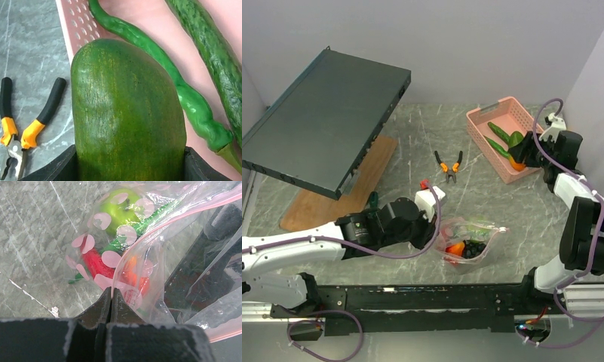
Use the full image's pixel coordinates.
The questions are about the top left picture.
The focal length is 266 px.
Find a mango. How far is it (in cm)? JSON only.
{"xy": [127, 144], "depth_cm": 11.4}
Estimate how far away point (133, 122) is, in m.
0.112
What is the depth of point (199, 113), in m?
0.241
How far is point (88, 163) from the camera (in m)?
0.119
